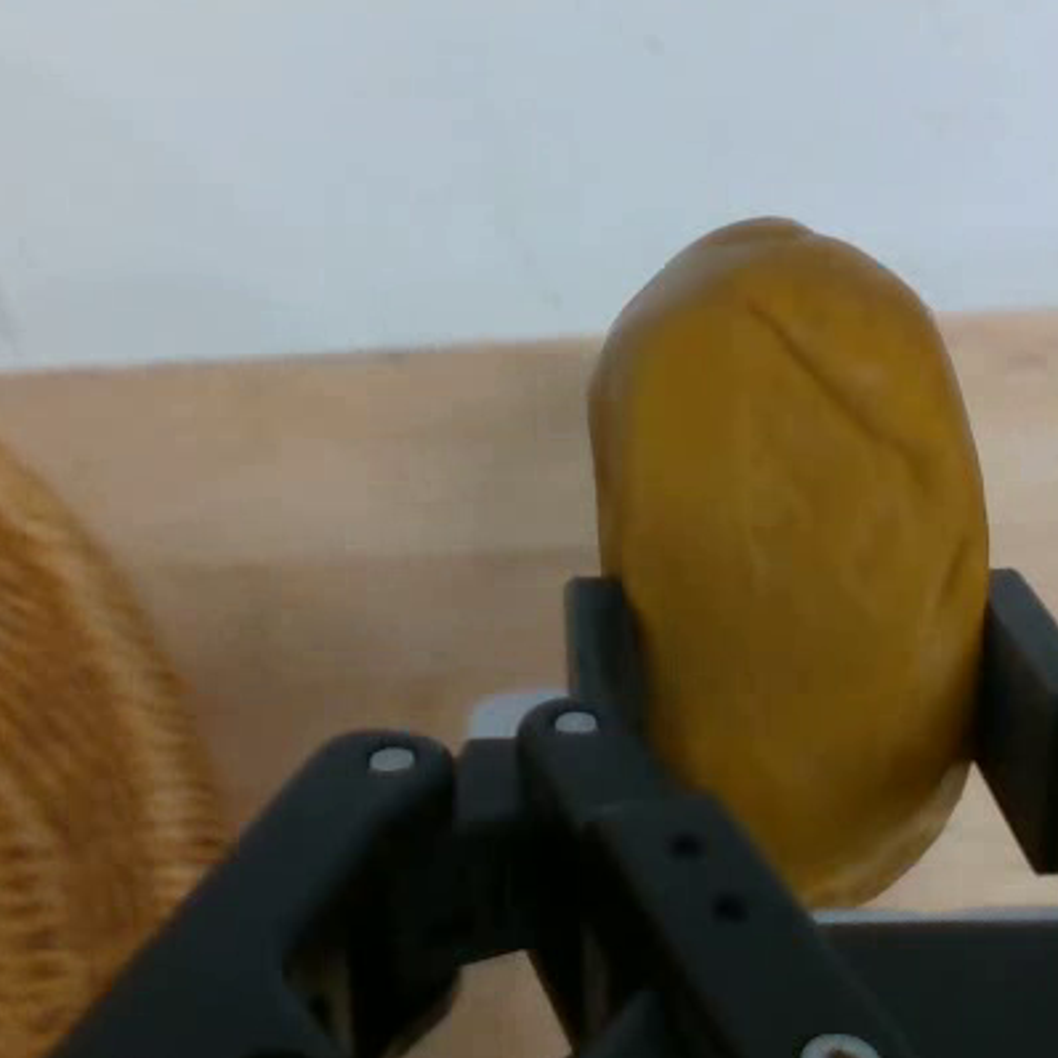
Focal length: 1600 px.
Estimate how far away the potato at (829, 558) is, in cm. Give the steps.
Real size: about 4.2 cm
Endpoints: (623, 585), (987, 539)
Size in pixels = sqrt((987 - 623)^2 + (585 - 539)^2) = 367 px
Distance = focal length * real size / size in pixels = 1600 * 4.2 / 367 = 18.3 cm
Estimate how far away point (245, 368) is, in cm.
34.2
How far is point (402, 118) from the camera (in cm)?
36.1
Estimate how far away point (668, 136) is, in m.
0.353
